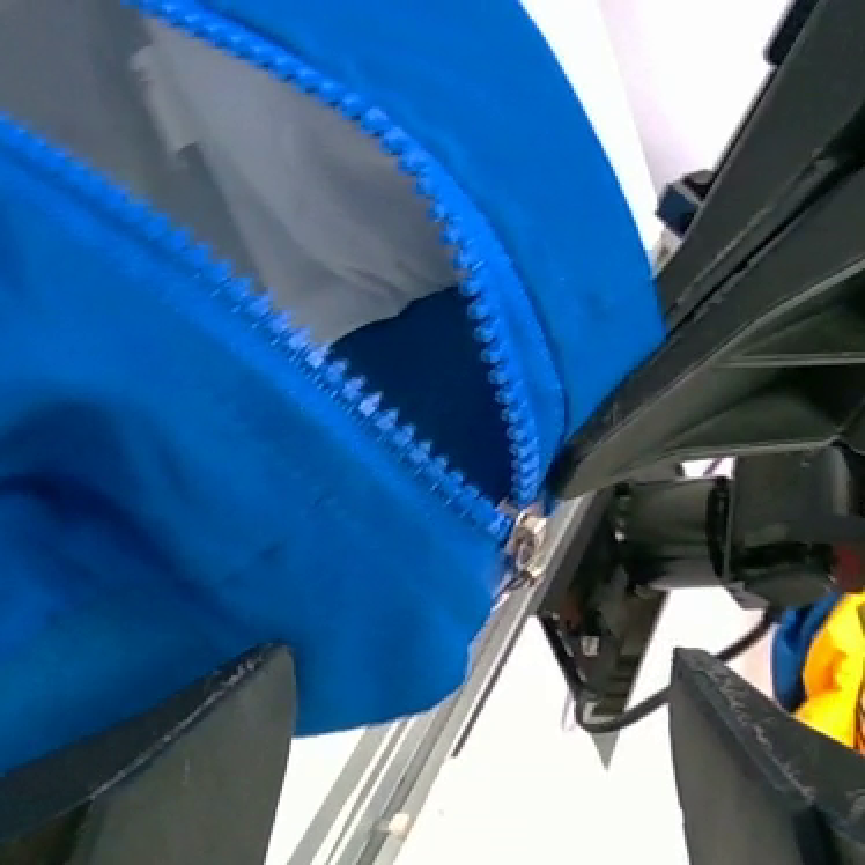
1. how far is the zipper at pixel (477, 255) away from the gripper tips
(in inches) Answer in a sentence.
The gap from the gripper tips to the zipper at pixel (477, 255) is around 2.5in.
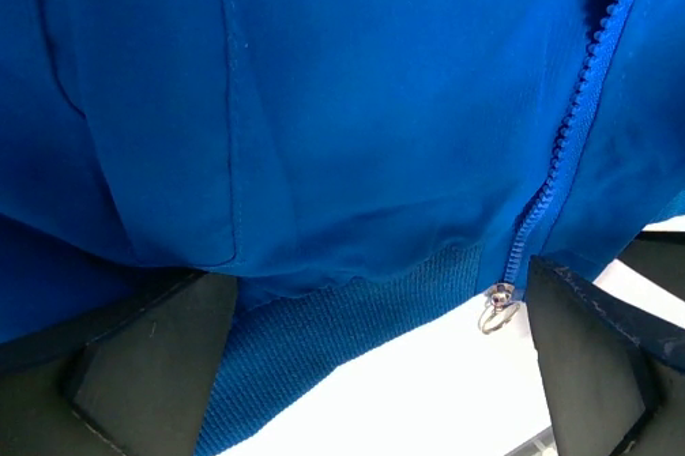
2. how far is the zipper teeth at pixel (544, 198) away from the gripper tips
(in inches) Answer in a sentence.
The gap from the gripper tips to the zipper teeth at pixel (544, 198) is around 2.4in.
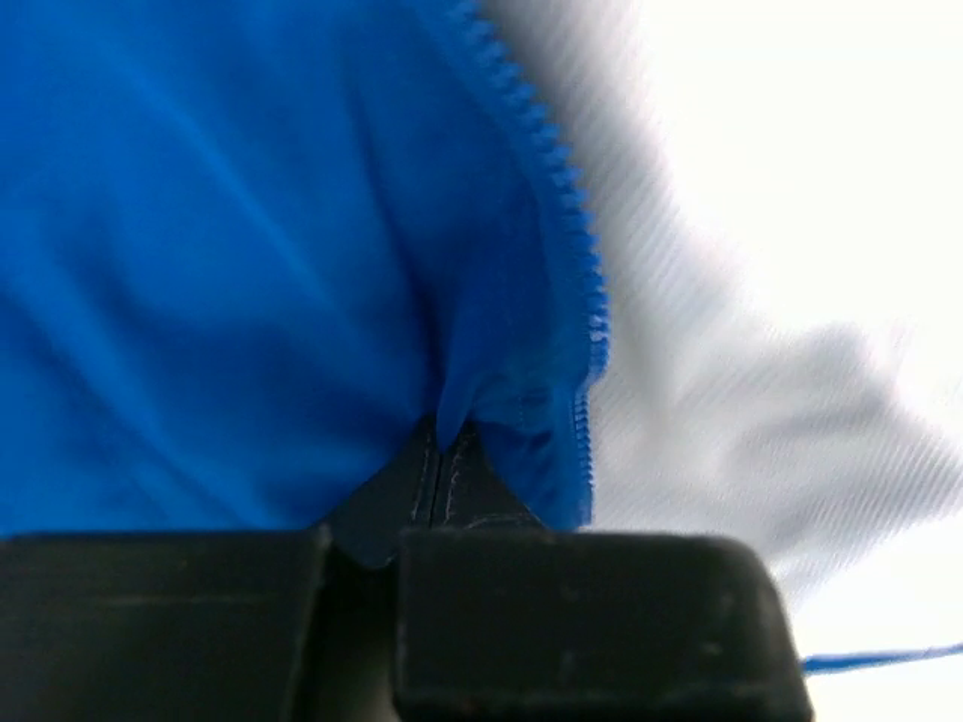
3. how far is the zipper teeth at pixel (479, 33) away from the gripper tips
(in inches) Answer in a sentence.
The gap from the gripper tips to the zipper teeth at pixel (479, 33) is around 3.5in.
